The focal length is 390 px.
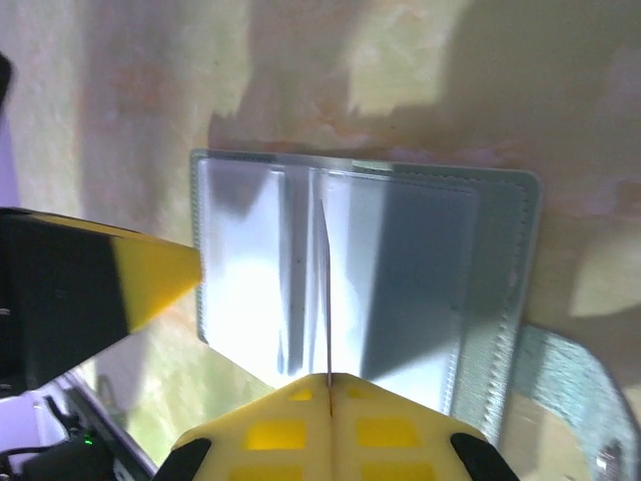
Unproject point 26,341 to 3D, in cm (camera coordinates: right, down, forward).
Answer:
(-9.8, 3.3, 12.7)

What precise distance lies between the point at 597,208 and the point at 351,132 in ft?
0.255

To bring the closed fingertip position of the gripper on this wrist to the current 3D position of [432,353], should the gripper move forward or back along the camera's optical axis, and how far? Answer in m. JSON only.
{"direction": "forward", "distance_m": 0.028}

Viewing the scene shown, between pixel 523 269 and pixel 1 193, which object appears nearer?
pixel 523 269

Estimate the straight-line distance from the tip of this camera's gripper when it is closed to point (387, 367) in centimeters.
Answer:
4.6

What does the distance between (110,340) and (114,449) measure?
11.71 inches

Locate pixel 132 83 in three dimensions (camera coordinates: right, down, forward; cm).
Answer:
(-11.7, -9.7, 23.7)

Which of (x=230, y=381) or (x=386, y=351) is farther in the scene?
(x=230, y=381)

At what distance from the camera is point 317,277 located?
14.7 centimetres

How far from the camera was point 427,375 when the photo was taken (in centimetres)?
12.3

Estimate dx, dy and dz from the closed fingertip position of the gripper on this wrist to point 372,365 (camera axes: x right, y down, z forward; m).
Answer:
(0.016, 0.007, 0.045)

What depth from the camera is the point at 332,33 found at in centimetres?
13.6

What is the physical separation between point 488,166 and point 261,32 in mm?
108

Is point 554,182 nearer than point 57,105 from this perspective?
Yes

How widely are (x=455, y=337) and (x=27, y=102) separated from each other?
46.8cm

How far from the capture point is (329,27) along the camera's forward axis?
0.136 m

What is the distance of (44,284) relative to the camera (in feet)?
0.418

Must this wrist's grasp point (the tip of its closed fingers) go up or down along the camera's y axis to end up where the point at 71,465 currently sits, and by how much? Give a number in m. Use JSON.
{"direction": "down", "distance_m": 0.165}

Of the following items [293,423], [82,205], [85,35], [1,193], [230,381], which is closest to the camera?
[293,423]

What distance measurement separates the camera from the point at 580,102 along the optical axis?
92 millimetres

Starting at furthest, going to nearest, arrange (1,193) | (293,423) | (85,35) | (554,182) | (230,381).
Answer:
(1,193) → (85,35) → (230,381) → (554,182) → (293,423)

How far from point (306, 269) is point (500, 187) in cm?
7.6

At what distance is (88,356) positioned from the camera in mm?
134

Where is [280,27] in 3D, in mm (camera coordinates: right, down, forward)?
(-17, -83, 151)

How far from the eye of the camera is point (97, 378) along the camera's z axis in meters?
0.383

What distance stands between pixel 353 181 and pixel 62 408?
0.509 meters

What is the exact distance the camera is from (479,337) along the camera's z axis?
110mm
